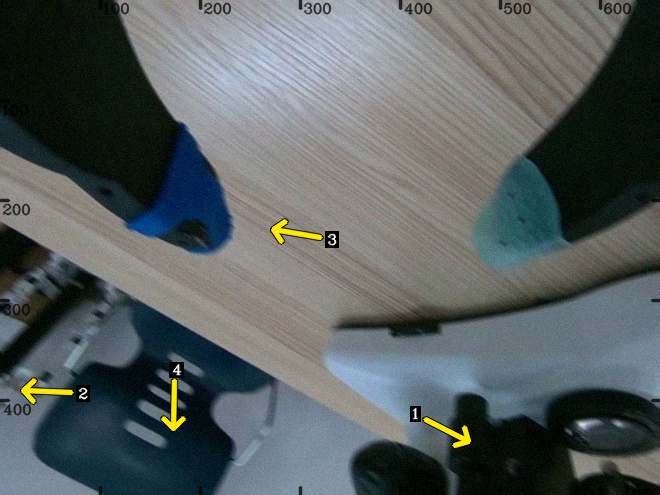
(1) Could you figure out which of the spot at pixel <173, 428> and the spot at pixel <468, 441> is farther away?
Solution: The spot at pixel <173, 428>
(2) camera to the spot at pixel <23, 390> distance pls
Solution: About 1304 mm
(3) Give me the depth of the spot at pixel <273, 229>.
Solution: About 331 mm
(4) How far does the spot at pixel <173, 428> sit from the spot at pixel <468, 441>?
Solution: About 990 mm
